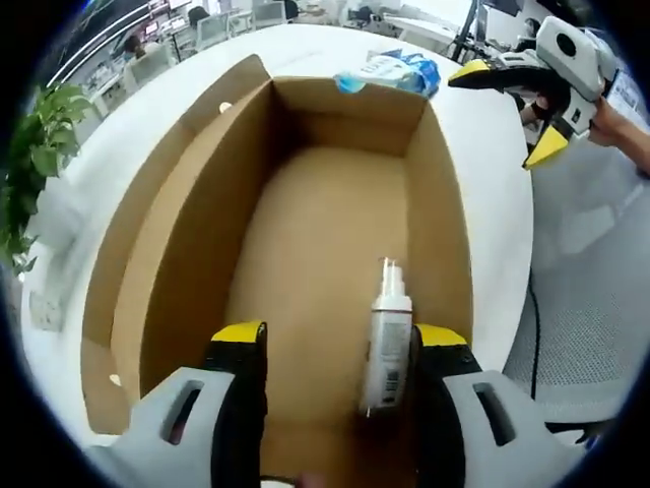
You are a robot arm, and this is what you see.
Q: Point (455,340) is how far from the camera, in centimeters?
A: 8.1 cm
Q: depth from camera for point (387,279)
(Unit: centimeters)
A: 15.3 cm
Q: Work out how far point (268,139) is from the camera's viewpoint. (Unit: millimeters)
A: 190 mm
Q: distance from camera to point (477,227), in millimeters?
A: 206 mm
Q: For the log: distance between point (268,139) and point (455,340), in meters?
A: 0.217 m
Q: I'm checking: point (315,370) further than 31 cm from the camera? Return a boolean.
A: False
